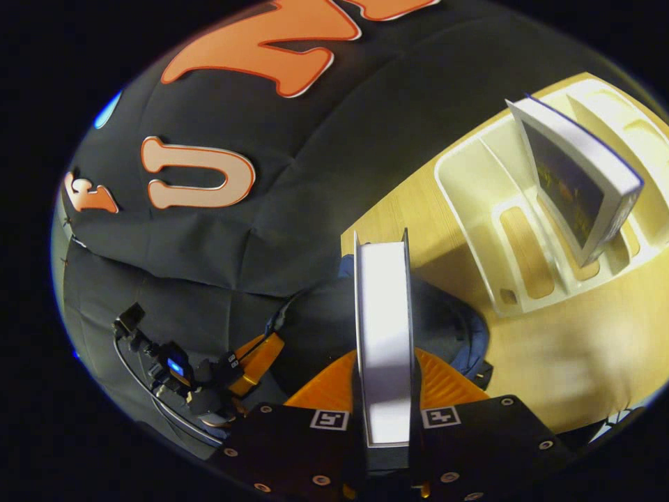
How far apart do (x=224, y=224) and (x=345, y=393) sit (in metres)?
0.65

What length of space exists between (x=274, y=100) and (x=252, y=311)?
32.69 inches

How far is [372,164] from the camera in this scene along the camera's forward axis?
1.643 feet

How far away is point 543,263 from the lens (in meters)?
0.24

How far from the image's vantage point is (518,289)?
0.876ft

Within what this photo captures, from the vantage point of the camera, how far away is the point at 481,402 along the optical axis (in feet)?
0.17

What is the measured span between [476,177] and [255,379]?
0.47 metres

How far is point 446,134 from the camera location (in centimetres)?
40.1

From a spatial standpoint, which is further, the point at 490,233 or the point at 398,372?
the point at 490,233

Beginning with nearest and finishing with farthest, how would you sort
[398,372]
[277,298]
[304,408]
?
[304,408] < [398,372] < [277,298]

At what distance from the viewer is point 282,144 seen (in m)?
0.39

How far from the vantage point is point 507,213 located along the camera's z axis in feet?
1.01

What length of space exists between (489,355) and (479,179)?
1.124 feet

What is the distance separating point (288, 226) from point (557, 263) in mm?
693

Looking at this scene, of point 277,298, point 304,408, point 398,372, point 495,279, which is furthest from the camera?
point 277,298

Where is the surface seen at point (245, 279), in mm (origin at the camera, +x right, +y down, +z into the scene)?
(-365, 127, 854)

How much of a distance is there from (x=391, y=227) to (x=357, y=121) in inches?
13.41

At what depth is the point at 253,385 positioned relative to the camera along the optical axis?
0.25 meters

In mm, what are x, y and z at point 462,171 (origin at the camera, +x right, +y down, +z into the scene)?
(174, -132, 260)

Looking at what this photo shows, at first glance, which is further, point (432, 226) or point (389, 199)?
point (389, 199)

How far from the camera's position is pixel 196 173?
414mm

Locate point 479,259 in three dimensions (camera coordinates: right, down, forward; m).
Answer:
(0.164, 0.010, 0.218)
